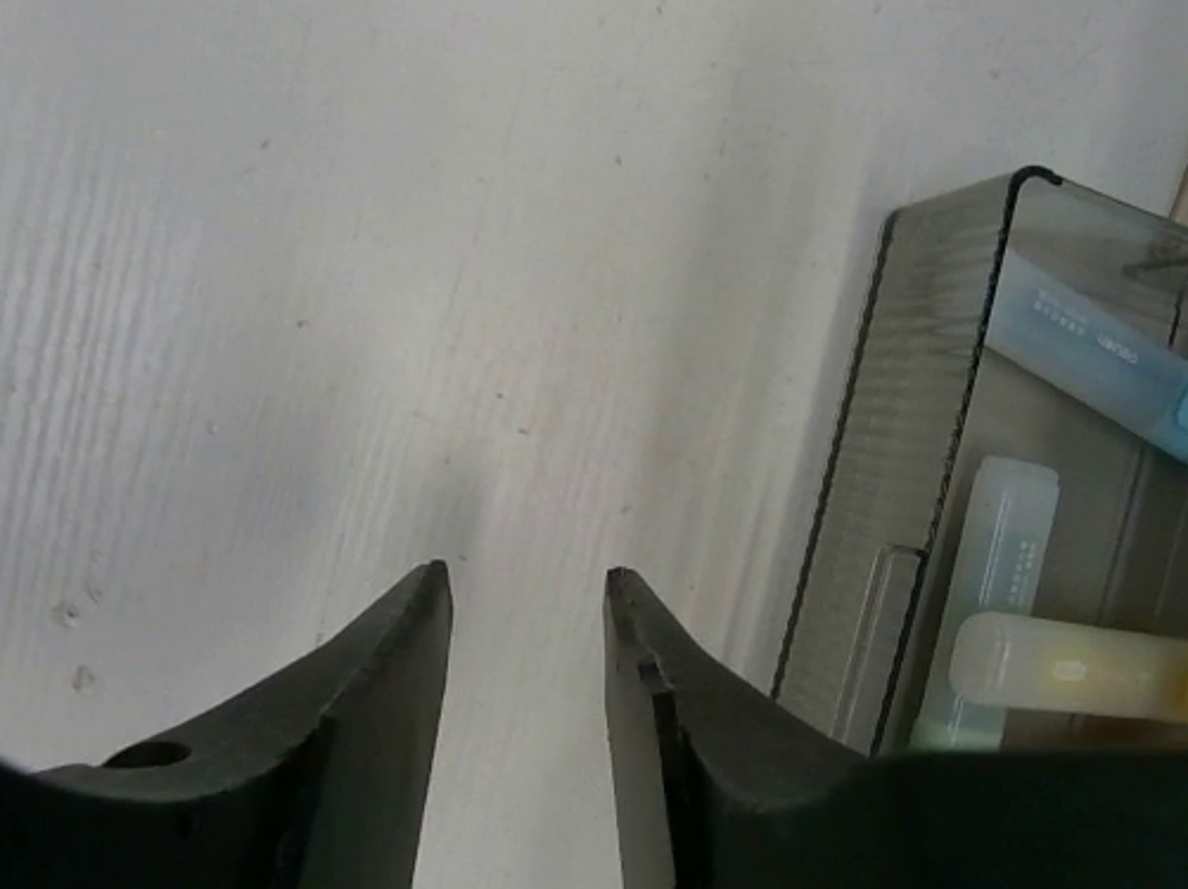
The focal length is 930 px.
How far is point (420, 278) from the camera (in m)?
0.220
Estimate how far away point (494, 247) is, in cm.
22.3
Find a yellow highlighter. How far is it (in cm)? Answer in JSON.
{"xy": [1013, 660], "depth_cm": 23.2}
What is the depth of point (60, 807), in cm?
4.2
